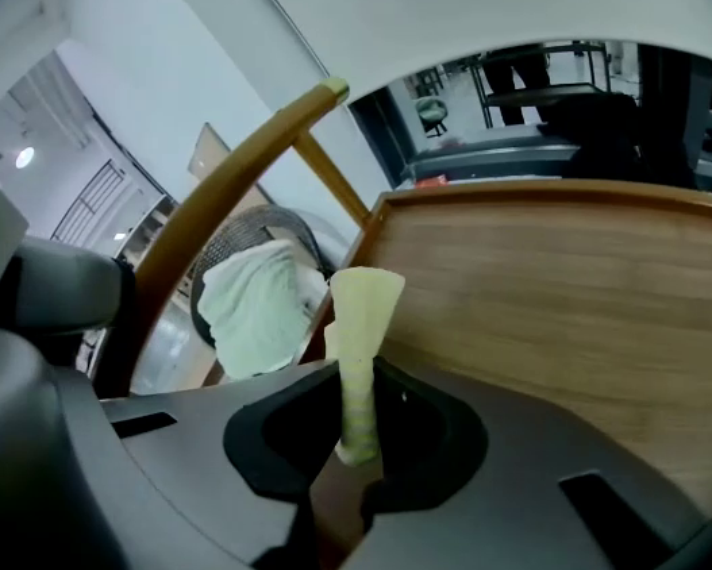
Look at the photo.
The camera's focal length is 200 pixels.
estimated depth of the bunched pale cloth at (x=365, y=301) - 108 mm
Euclidean distance the surface at (x=331, y=309) to the bunched pale cloth at (x=365, y=301) - 64 mm
far object the surface at (x=446, y=308) vs the surface at (x=447, y=165) - the surface at (x=447, y=165)
the surface at (x=334, y=170) camera range - 161 mm
distance from camera to the surface at (x=331, y=309) - 166 mm
the surface at (x=314, y=81) range from camera - 374 mm
